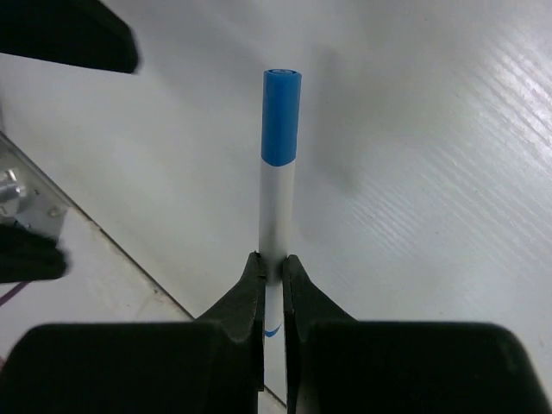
depth at the blue cap ... 4.2 in.
the blue cap overall length ... 1.2 in.
width (the blue cap) ... 0.5 in.
